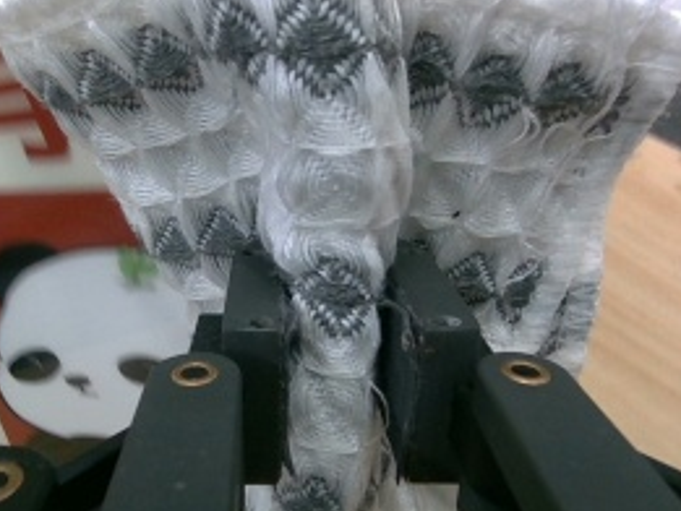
distance camera to the spot at pixel (x=24, y=6) ... 0.068 m
straight-line distance the spot at pixel (x=658, y=413) to the spot at pixel (x=358, y=436) ... 0.217 m
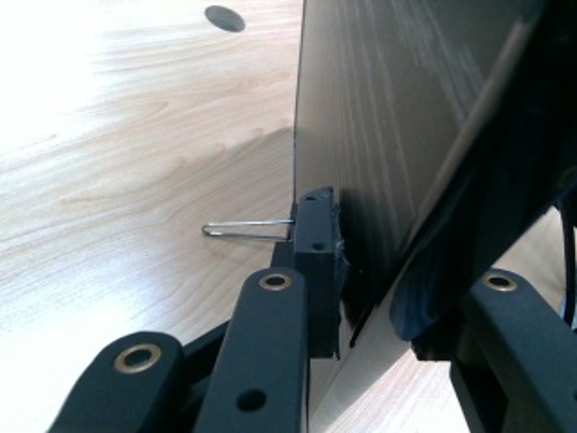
distance camera to the spot at pixel (x=235, y=163) ... 0.364 m
straight-line distance the spot at pixel (x=183, y=305) to the spot at pixel (x=399, y=294) ... 0.234 m
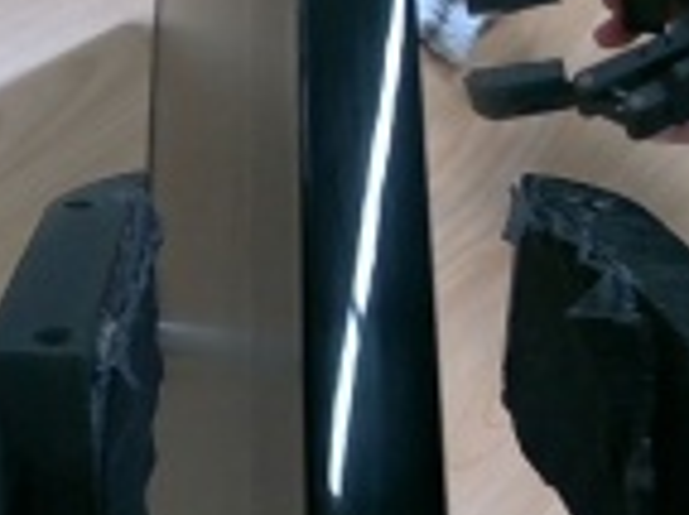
distance camera to the spot at pixel (x=98, y=445) ... 0.077 m
straight-line distance the spot at pixel (x=84, y=401) to the spot at pixel (x=479, y=281) ... 0.423 m
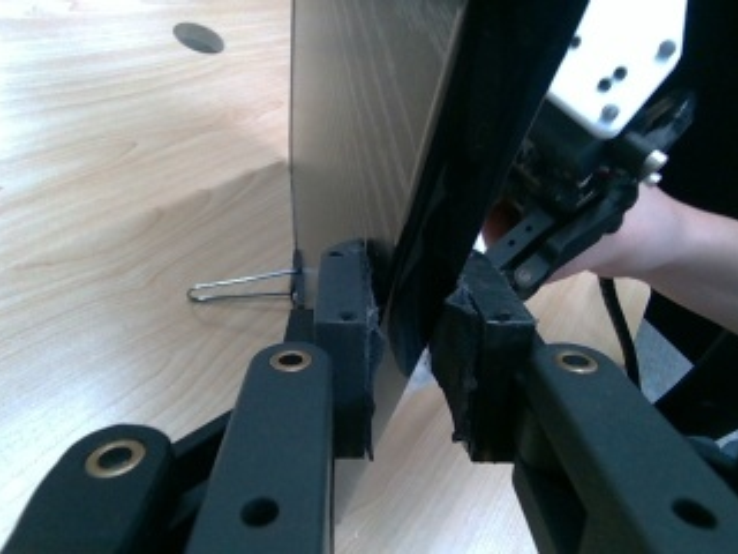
distance camera to the spot at pixel (x=409, y=398) ... 0.346 m
straight-line distance the spot at pixel (x=5, y=111) to the spot at pixel (x=19, y=388) ... 0.206 m
